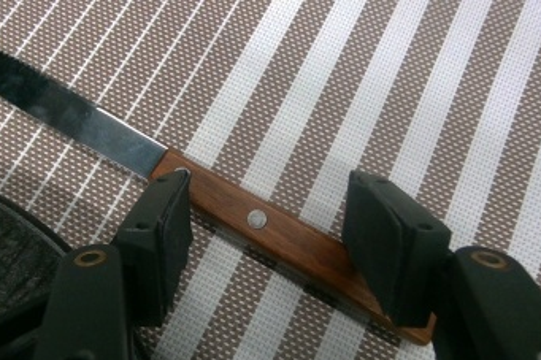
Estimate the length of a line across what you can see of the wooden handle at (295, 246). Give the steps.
Actual size ≈ 1.3 cm
Edge pixels: (286, 263), (308, 226)
Size in pixels = sqrt((308 - 286)^2 + (263 - 226)^2) = 43 px
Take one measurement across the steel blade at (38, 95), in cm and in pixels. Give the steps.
Actual size ≈ 1.5 cm
Edge pixels: (28, 113), (49, 78)
Size in pixels = sqrt((49 - 28)^2 + (113 - 78)^2) = 41 px
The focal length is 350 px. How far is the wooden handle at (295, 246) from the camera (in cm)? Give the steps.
Depth = focal length * actual size / size in pixels = 350 * 1.3 / 43 = 10.6 cm
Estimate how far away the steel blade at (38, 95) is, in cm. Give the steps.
Depth = focal length * actual size / size in pixels = 350 * 1.5 / 41 = 12.8 cm
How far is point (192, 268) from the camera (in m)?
0.112
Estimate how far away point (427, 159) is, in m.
0.121
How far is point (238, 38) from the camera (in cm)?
13.0
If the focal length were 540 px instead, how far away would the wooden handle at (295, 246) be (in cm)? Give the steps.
Depth = focal length * actual size / size in pixels = 540 * 1.3 / 43 = 16.3 cm
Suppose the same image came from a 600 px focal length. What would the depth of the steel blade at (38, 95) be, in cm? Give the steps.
Depth = focal length * actual size / size in pixels = 600 * 1.5 / 41 = 22.0 cm
